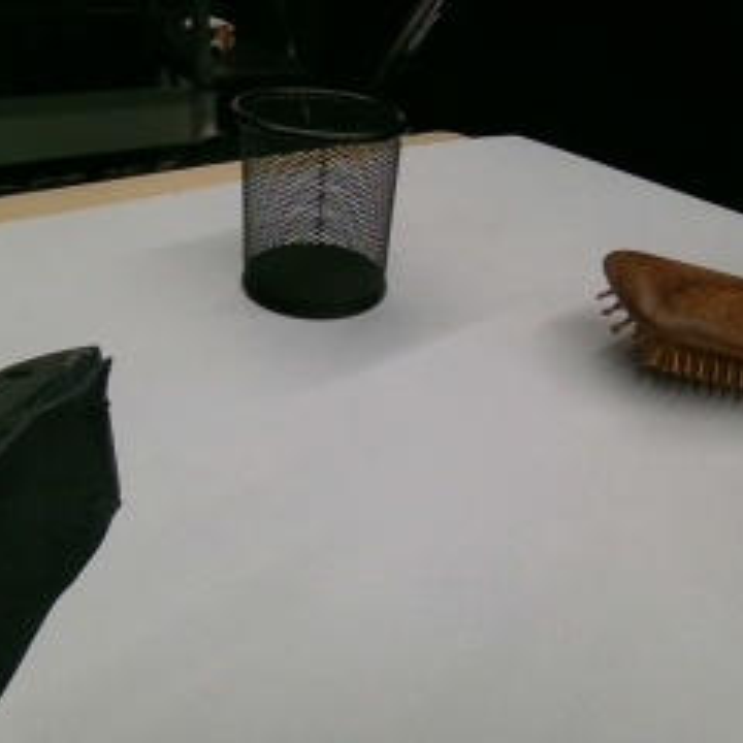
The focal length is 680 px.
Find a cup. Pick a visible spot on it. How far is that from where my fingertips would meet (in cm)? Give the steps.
Where the fingertips would meet: pixel (455, 382), depth ~ 11.2 cm
Cup: pixel (317, 202), depth ~ 32.5 cm
Forward = object depth - fingertip depth = 32.5 - 11.2 = 21.3 cm
Right of the fingertips ~ -4.8 cm
Down from the fingertips ~ -8.3 cm
Straight-line distance = sqrt(forward**2 + right**2 + down**2) = sqrt(21.3**2 + (-4.8)**2 + (-8.3)**2) = 23.4 cm
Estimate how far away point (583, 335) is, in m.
0.38
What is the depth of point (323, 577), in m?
0.22
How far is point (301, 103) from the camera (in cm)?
36.9
